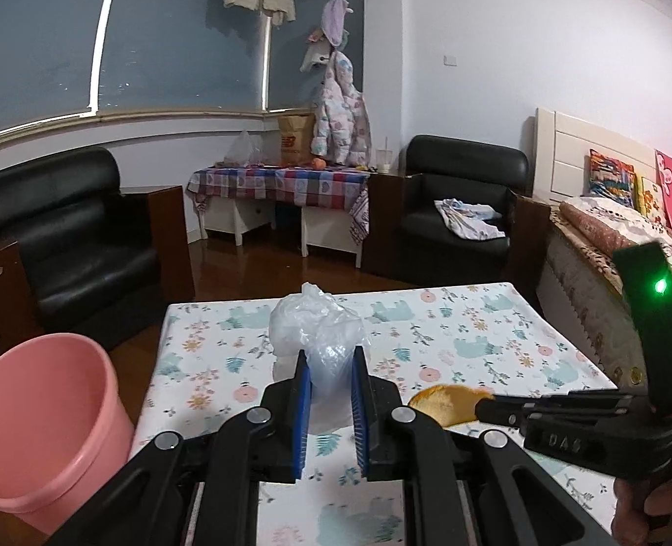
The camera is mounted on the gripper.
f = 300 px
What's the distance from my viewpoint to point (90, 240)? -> 1.06 metres
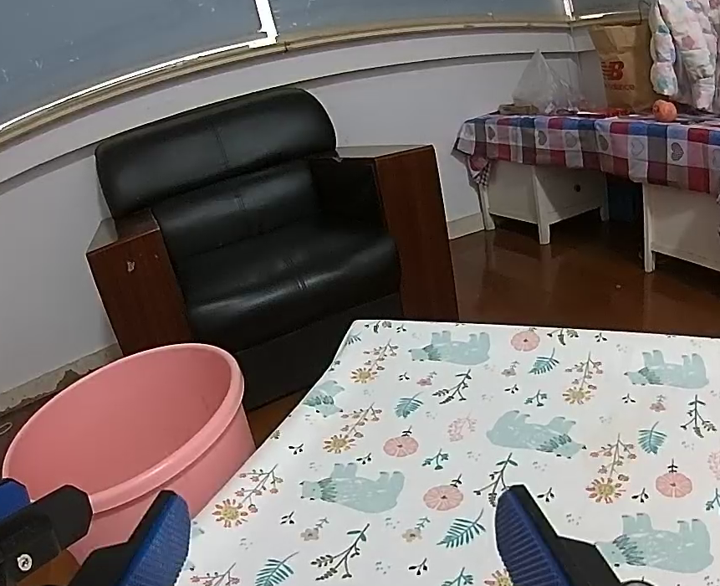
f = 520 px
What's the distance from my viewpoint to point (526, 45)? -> 2.22 metres
